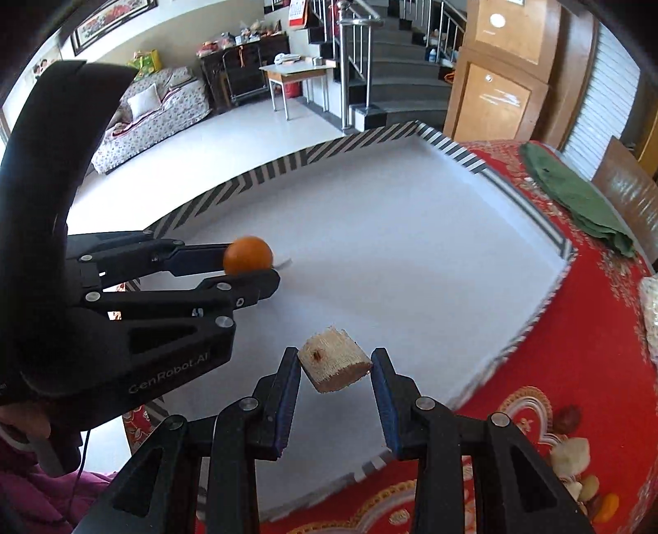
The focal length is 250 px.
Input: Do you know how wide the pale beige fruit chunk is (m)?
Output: 0.026 m
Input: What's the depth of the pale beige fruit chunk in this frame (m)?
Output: 0.102 m
